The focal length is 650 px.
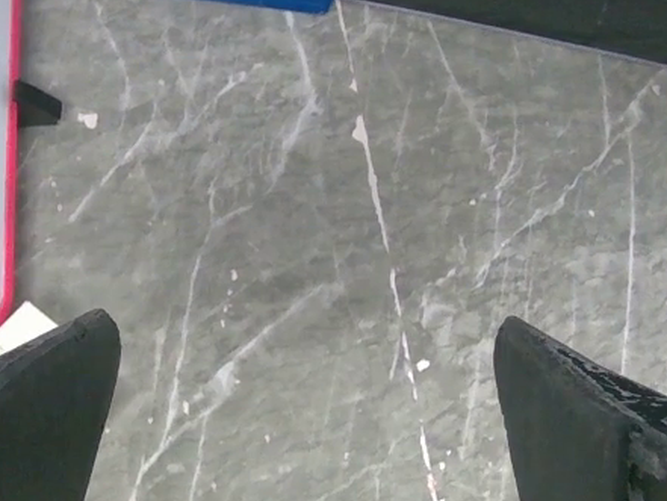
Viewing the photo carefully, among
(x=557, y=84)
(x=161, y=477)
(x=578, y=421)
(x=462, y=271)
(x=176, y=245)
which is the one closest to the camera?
(x=578, y=421)

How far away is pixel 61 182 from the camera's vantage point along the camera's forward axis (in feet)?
1.291

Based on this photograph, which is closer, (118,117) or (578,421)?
(578,421)

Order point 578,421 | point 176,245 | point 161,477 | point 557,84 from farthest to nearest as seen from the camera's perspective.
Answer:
point 557,84 > point 176,245 > point 161,477 > point 578,421

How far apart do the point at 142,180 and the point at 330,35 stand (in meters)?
0.177

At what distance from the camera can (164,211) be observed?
0.402 metres

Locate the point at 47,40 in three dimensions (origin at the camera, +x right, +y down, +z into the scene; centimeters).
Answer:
(-18.7, -13.7, 42.2)

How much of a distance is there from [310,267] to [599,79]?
0.959 ft

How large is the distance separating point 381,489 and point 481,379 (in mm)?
94

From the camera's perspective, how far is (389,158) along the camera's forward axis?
452mm

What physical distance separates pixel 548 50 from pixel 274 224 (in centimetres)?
27.3

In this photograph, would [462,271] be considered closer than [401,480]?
No

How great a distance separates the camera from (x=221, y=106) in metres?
0.435

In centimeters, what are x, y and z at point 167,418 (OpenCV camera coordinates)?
(-9.2, 9.3, 36.3)

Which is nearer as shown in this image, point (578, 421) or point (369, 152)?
point (578, 421)

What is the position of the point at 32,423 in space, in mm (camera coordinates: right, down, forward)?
(-48, 28, 104)

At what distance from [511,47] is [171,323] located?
33.6 cm

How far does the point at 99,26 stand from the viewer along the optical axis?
0.434 m

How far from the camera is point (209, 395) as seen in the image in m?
0.372

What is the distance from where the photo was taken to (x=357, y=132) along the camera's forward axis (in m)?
0.453

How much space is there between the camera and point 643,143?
51.0 centimetres

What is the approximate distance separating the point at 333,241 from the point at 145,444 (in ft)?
0.541

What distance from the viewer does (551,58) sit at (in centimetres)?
51.7
